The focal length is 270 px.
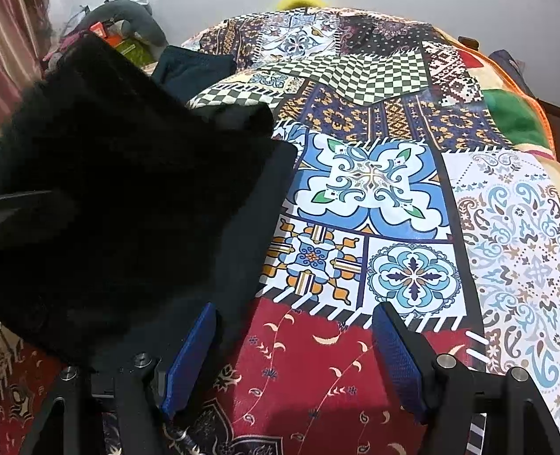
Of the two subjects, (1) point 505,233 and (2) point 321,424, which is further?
(1) point 505,233

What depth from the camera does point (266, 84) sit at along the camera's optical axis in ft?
1.092

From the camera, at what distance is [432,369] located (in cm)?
6.5

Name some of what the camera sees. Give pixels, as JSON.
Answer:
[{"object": "pants", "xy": [124, 211]}]

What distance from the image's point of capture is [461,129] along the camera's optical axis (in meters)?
0.243

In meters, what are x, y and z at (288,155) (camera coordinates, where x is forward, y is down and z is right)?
(0.207, -0.056, 0.007)

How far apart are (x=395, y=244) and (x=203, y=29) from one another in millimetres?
1698

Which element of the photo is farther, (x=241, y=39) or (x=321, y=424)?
(x=241, y=39)

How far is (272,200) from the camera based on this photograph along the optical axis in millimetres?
178

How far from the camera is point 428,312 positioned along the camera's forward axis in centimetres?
13.3

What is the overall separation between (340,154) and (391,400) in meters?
0.211

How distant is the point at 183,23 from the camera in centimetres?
122.9

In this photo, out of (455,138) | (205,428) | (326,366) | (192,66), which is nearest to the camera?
(205,428)

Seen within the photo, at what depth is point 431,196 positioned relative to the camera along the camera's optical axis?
19.8 cm

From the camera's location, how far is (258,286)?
147 mm

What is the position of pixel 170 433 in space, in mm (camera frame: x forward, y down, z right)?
(85, 86, -48)

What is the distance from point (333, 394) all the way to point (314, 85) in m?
0.361

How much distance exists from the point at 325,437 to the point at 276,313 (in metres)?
0.068
